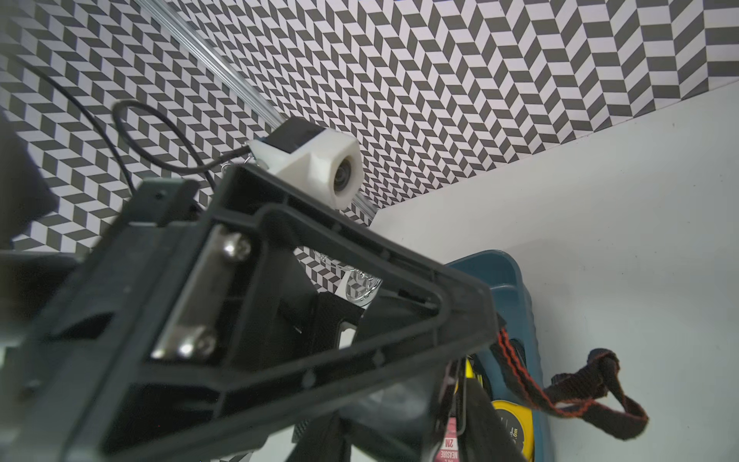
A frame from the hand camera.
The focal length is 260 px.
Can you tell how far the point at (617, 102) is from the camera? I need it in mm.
Close to 377 mm.
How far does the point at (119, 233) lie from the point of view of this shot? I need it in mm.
It's about 66 mm away.
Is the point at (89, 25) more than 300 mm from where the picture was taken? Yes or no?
yes
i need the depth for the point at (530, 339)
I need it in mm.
Roughly 262 mm.
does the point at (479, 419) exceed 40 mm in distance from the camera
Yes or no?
yes
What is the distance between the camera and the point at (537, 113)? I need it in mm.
Close to 432 mm.
